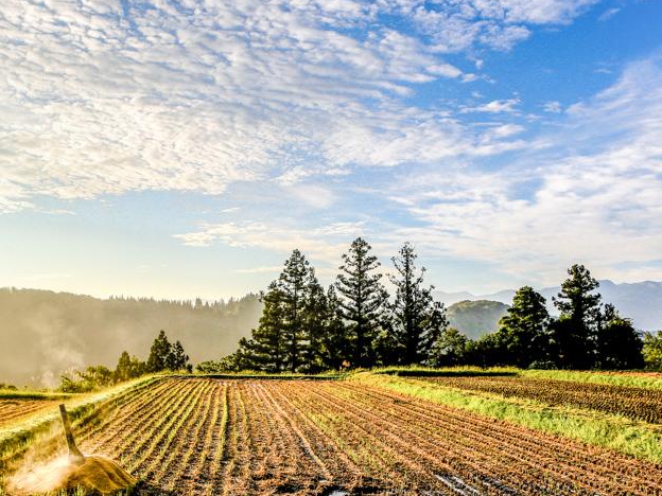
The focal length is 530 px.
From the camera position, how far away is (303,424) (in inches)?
699

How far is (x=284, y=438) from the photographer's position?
50.0 feet

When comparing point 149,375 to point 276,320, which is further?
point 276,320

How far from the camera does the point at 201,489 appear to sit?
1008 centimetres

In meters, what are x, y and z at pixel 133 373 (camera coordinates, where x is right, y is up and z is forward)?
(-25.19, -16.07, 67.03)

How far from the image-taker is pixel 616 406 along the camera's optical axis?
2124 cm

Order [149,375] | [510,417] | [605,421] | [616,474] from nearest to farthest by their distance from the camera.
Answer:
[616,474] → [605,421] → [510,417] → [149,375]

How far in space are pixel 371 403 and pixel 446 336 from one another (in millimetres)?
39458

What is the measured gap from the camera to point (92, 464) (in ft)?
33.1

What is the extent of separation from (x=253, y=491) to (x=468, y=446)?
6.64 meters

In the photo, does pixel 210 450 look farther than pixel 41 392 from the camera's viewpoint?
No

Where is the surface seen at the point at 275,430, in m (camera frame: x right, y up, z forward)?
(-1.75, -5.72, 16.54)

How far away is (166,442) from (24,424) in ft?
20.6

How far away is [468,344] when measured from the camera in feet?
186

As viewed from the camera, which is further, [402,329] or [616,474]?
[402,329]

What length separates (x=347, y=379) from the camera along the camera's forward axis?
41975mm

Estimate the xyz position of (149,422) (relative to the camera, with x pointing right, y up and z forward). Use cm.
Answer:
(-617, -593, 1789)

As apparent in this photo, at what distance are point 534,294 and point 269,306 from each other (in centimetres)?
2846

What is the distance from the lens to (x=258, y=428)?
16.9 meters

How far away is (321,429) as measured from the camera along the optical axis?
1669cm

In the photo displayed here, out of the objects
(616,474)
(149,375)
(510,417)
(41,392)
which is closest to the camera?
(616,474)

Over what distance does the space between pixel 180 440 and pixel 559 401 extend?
15907 millimetres

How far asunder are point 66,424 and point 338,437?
771cm
